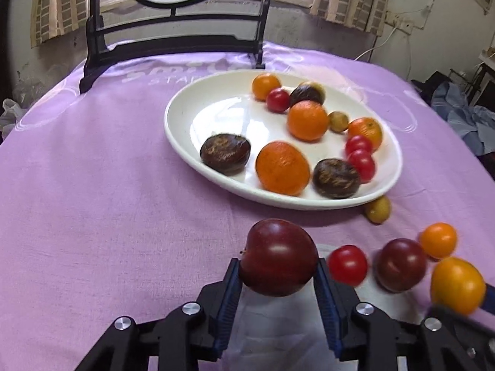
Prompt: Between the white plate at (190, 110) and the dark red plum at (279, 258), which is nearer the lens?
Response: The dark red plum is closest.

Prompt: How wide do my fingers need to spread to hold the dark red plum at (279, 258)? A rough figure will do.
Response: The dark red plum at (279, 258): about 3 centimetres.

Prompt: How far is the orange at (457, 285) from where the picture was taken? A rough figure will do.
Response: Around 9 centimetres.

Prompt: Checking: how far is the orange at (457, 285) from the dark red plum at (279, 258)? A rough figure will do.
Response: It's about 10 centimetres.

